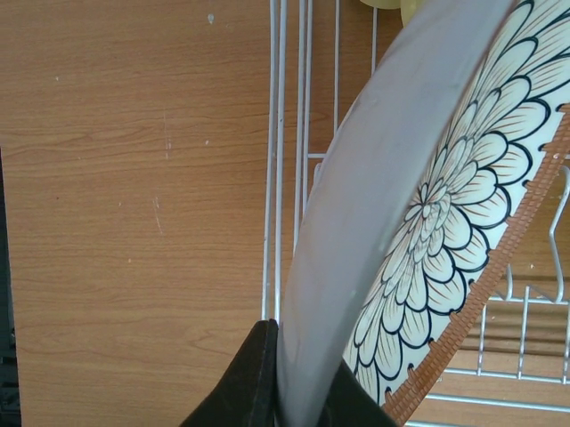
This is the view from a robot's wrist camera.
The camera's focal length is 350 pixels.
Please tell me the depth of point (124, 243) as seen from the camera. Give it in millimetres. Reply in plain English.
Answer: 333 millimeters from the camera.
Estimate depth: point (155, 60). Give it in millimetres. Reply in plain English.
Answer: 313 millimeters or so.
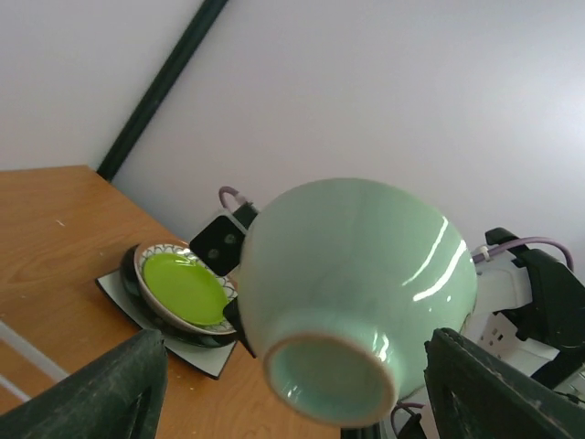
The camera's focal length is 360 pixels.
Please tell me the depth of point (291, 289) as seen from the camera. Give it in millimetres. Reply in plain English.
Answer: 142 millimeters from the camera.
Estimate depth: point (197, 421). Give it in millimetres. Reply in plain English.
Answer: 439 millimeters or so.
